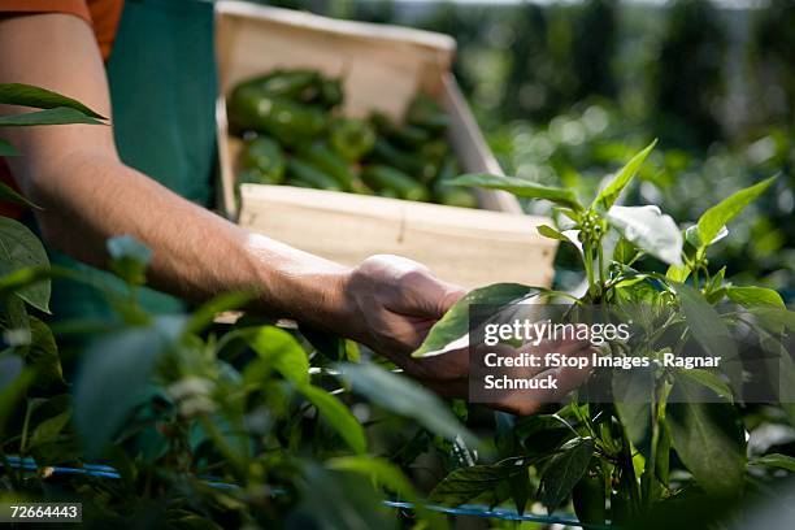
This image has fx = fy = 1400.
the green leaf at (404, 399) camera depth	0.898 m
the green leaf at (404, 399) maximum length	0.100 m
